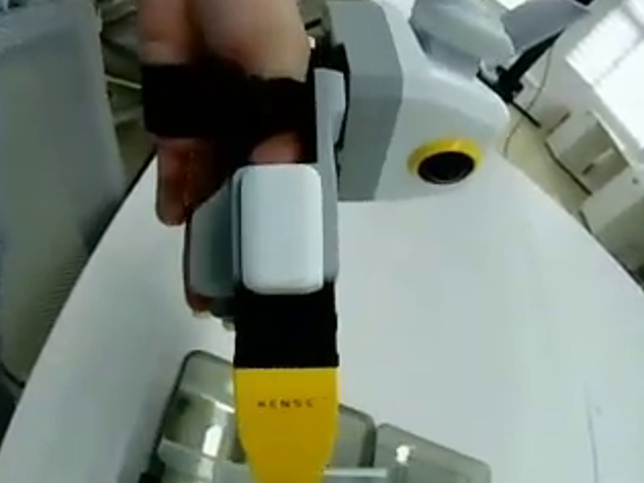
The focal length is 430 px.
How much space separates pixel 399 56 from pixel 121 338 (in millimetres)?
214

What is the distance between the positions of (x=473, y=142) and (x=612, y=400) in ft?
1.884

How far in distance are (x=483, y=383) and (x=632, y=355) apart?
1.707ft

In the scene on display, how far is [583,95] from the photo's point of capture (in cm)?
403.6

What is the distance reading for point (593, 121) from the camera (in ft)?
12.355

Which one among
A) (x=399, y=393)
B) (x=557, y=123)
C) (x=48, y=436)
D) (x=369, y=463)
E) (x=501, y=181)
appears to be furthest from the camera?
(x=557, y=123)

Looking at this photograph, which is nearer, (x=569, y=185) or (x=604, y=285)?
(x=604, y=285)

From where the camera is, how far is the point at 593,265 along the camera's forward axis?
0.757 m

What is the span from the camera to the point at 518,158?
3.310 meters

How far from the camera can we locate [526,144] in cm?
378.4

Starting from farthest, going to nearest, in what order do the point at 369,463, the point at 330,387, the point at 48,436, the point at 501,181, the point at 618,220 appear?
the point at 618,220, the point at 501,181, the point at 369,463, the point at 48,436, the point at 330,387

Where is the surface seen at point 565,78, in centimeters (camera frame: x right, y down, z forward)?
(263.2, -194.2, 401.6)

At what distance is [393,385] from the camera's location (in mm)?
315

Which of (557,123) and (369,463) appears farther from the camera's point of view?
(557,123)

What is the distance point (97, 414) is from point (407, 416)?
0.221m

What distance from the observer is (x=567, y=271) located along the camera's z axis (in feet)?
2.115

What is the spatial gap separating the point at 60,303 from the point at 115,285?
55 millimetres

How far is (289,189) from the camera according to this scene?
0.343ft

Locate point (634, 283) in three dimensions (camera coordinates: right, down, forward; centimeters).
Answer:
(81.1, 5.5, 91.1)

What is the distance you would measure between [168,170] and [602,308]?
762 millimetres

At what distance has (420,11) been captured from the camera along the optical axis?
13.9cm

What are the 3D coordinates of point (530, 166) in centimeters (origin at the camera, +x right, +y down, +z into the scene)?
(176.8, -71.9, 339.7)
